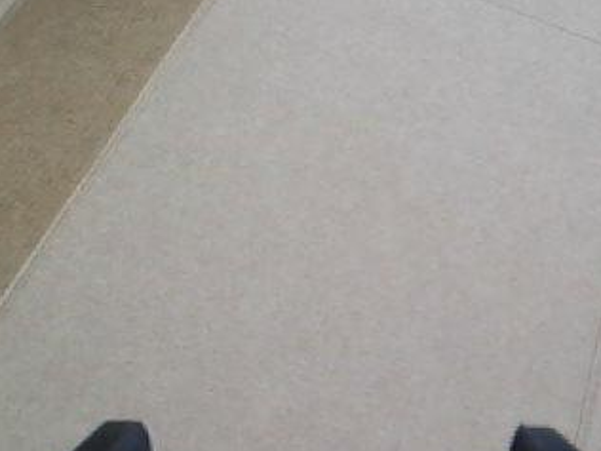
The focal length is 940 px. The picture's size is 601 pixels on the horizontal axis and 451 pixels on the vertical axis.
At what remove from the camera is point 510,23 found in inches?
16.23

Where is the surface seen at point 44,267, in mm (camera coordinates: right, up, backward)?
(-89, -15, -329)

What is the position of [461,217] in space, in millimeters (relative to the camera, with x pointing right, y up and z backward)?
(60, 3, -349)

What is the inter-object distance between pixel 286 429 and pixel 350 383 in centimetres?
2.7

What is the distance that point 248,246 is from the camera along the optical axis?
33.8cm

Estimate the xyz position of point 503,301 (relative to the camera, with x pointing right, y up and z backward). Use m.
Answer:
(0.071, -0.027, -0.328)

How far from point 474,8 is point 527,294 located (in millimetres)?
148

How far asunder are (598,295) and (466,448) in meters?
0.08

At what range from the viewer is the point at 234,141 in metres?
0.37

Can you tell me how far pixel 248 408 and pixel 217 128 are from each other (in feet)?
0.39

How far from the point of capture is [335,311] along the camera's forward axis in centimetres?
32.4

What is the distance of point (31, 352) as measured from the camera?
0.31 m

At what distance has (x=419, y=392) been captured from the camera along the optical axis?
0.31m

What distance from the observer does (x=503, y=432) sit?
0.30m

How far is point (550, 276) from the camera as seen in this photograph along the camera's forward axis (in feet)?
1.10

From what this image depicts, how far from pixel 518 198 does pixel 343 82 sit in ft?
0.29

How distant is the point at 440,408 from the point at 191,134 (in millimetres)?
145

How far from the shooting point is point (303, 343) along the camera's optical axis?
31.6 centimetres
